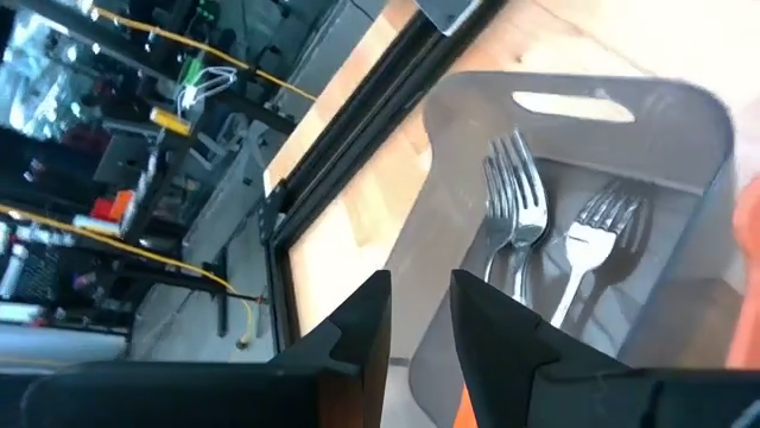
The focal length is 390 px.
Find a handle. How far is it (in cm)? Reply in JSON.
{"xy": [576, 275], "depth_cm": 19.9}
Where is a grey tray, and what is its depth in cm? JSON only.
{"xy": [686, 188], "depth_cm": 17.7}
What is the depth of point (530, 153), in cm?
21.8
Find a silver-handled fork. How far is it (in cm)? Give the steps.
Location: (606, 215)
Edge pixels: (566, 240), (601, 264)
Size in the image = √((601 − 566)² + (264 − 240)²) = 42 px
True size ≈ 2.1 cm
Depth = focal length × true size / size in the image = 390 × 2.1 / 42 = 19.5 cm
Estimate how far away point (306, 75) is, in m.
2.859
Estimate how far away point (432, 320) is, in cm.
25.4
